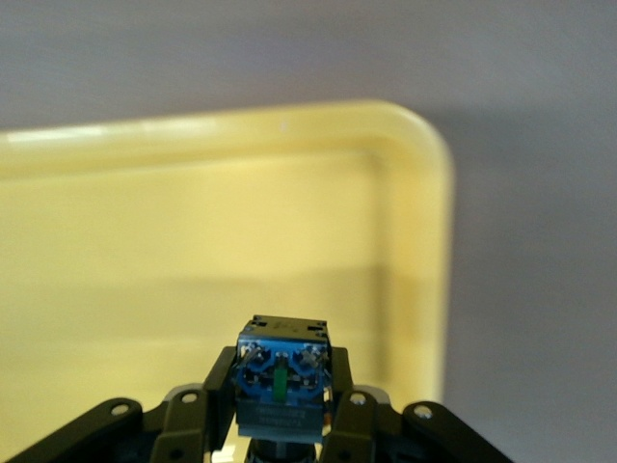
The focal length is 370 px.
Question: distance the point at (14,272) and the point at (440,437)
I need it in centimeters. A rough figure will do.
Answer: 23 cm

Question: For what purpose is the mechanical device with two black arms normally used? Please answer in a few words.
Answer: Gripping and holding objects.

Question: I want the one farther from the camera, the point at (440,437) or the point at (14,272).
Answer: The point at (14,272)

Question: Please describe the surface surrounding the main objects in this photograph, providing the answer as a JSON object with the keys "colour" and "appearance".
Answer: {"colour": "grey", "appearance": "plain and smooth"}

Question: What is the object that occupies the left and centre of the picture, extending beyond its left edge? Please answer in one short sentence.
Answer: It is a yellow tray with a rounded corner.

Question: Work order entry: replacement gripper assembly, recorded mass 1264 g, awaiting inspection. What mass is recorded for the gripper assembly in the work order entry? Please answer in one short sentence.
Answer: The recorded mass is 1264 g.

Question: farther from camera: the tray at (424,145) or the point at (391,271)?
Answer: The point at (391,271)

